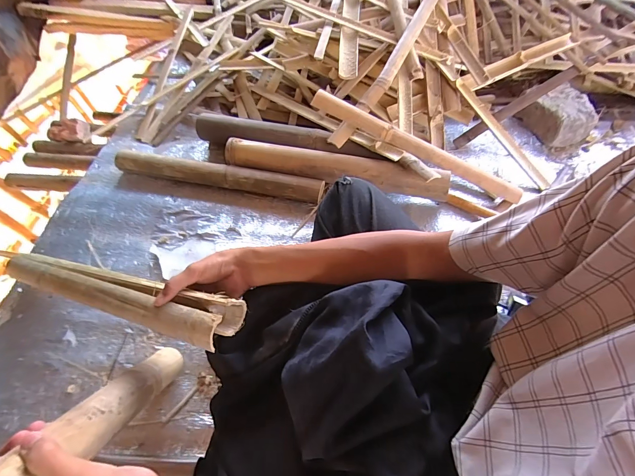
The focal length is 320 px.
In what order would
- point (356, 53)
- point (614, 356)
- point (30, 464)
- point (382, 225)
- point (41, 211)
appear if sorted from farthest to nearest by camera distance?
point (41, 211)
point (356, 53)
point (382, 225)
point (30, 464)
point (614, 356)

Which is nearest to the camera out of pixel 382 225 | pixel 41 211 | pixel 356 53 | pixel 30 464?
pixel 30 464

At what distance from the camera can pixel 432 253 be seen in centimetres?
41.0

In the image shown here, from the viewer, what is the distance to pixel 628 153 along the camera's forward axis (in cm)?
24.8

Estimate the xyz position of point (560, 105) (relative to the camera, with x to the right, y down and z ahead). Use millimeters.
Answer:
(647, -353, 815)

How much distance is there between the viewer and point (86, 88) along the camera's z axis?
170.8 cm

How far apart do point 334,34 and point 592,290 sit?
0.874m

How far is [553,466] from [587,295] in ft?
0.468

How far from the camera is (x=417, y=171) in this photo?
26.33 inches

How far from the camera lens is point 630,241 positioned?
229mm

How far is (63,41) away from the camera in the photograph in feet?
4.399

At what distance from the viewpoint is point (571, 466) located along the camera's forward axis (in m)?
0.241

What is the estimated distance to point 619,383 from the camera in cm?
22.1

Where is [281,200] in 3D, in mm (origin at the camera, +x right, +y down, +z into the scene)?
(-83, -89, 755)

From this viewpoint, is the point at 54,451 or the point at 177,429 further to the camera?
the point at 177,429

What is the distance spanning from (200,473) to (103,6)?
1.515 m

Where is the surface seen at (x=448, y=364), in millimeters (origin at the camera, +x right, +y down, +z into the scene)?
(153, 147, 370)

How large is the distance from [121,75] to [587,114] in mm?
2044

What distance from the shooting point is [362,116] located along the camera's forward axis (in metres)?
0.695

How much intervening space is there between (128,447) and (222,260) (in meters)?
0.319

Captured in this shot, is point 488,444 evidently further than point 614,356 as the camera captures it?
Yes

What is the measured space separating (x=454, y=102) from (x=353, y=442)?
0.782 metres

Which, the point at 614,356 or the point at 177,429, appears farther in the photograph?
the point at 177,429
